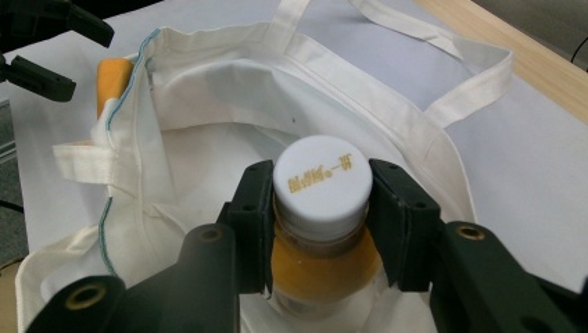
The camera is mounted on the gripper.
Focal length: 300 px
1. What gripper opening do I need for the cap @ column 321, row 169, in cm? Roughly is fine.
3 cm
2. Could you tell me how far apart the bottle @ column 325, row 257 and the cap @ column 321, row 169 really are, in cm? Roughly is fine.
3 cm
3. I want to know how far the cap @ column 321, row 169 is from the camera. In cm, please. Roughly is fine.
9 cm
